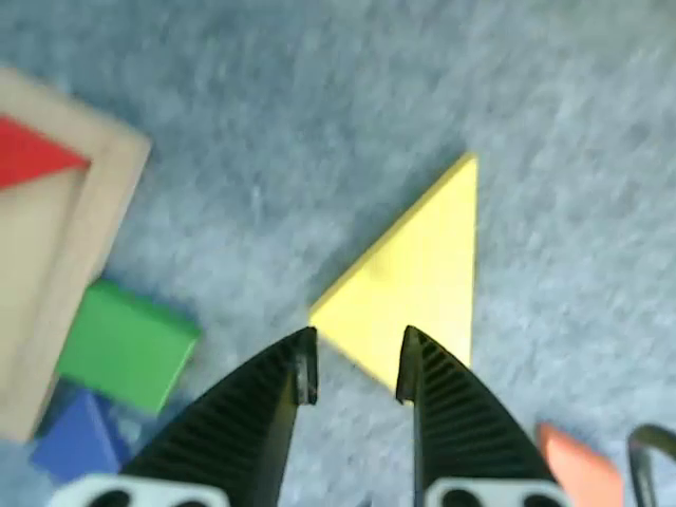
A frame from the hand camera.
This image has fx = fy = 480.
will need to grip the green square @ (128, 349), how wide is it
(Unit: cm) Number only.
3.5
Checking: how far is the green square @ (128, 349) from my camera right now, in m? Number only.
0.149
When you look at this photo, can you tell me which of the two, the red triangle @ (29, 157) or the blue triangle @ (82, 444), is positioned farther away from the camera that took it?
blue triangle
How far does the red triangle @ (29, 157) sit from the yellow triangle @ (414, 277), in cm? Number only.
11.0
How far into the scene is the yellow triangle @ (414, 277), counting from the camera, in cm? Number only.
14.1
